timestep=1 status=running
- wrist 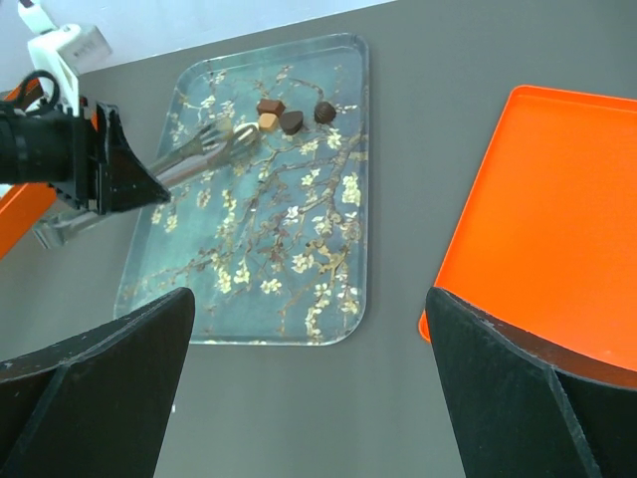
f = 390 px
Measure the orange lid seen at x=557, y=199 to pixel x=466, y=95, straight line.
roughly 0.173m
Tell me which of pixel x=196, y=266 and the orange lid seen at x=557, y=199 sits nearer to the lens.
the orange lid seen at x=557, y=199
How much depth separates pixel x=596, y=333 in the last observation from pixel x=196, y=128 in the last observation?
0.241m.
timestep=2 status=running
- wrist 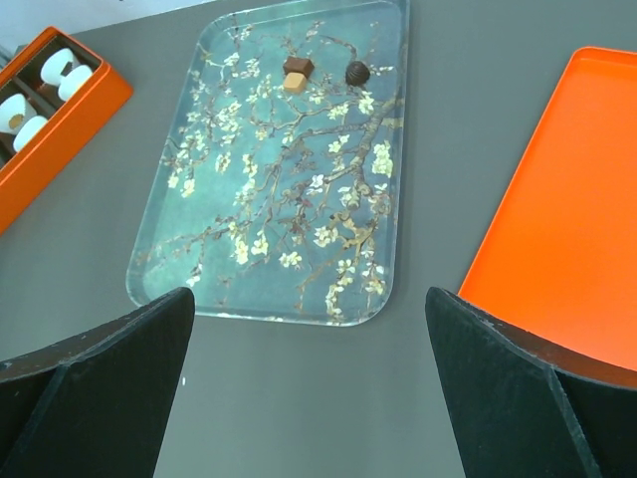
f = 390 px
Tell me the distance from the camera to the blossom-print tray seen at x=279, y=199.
It's about 0.444m away.
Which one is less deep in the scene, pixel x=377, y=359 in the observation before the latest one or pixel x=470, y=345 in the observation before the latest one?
The closer one is pixel x=470, y=345 in the observation before the latest one.
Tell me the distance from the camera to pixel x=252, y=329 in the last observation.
Looks like 0.400m.
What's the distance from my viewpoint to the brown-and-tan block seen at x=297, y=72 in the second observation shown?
0.496m from the camera.
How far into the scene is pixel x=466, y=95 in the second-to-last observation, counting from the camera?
0.480m or so.
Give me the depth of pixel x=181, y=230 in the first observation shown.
Close to 0.509m.
